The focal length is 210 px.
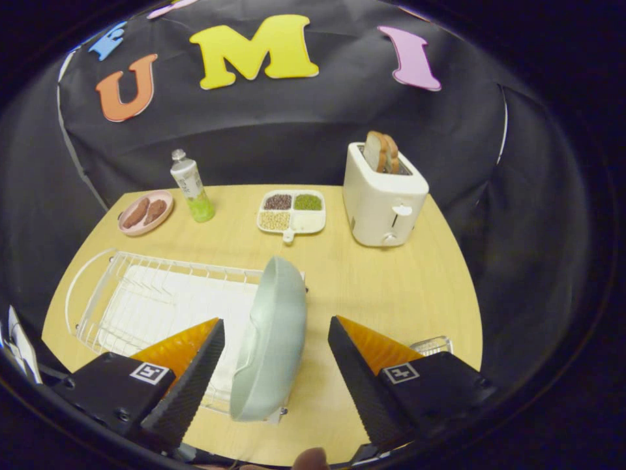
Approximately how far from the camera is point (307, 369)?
0.262m

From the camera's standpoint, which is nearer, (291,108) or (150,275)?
(150,275)

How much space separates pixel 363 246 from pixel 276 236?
0.643ft

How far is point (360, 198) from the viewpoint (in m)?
0.399

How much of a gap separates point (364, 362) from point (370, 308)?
0.283 m

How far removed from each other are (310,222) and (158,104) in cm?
64.7

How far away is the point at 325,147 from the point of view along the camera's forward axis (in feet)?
1.900

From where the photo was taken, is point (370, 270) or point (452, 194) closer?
point (370, 270)

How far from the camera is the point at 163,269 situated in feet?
1.181

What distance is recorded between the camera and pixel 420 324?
0.316 meters

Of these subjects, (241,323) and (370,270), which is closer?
(241,323)

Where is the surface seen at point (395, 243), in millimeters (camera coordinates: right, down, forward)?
(179, 20, 429)

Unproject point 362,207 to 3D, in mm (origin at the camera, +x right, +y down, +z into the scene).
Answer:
(98, -60, 397)

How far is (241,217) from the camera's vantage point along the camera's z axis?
51.7 cm

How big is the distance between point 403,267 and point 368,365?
379mm

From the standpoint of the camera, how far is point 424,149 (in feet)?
1.797

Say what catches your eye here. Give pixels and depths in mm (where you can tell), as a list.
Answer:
- wooden table (378,287): 382 mm
- pale green plate (272,339)
- bottle (191,186): 406 mm
- white wire dish rack (153,299)

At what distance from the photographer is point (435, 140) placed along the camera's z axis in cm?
51.1
